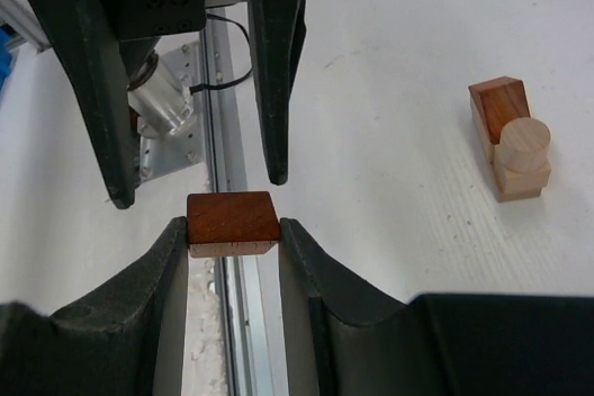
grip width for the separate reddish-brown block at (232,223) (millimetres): 29
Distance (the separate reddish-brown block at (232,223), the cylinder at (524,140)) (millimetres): 255
